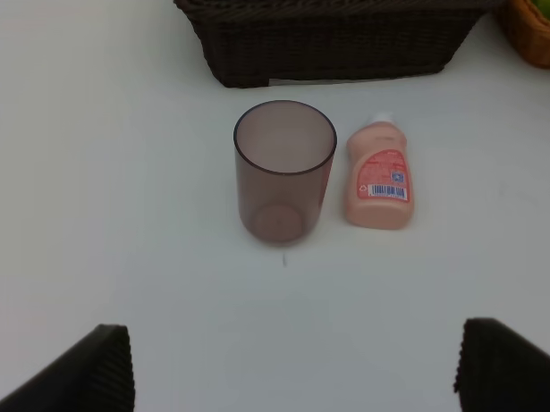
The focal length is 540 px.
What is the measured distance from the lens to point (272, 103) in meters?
0.375

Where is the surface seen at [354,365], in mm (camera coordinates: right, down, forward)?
(53, 107, 365)

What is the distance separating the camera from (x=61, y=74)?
1.724ft

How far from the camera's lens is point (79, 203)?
0.438 meters

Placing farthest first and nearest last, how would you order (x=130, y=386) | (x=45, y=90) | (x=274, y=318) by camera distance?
(x=45, y=90)
(x=274, y=318)
(x=130, y=386)

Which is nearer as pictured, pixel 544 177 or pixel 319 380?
pixel 319 380

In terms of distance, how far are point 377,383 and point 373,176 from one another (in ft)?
0.518

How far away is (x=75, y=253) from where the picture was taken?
1.343ft

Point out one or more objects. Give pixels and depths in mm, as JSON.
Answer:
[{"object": "pink bottle", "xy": [378, 177], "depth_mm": 428}, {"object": "mauve cup", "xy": [284, 172], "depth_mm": 341}]

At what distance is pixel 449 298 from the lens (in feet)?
1.312

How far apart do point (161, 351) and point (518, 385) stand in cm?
30.2

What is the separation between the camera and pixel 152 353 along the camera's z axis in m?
0.365

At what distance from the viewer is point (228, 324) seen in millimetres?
380

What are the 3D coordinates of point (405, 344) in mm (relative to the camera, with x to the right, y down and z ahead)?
(90, 96, 376)

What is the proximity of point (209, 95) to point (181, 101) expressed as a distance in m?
0.028

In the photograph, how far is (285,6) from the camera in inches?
17.42

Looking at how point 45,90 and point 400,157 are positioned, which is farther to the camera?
point 45,90

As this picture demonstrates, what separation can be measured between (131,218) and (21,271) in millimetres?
86
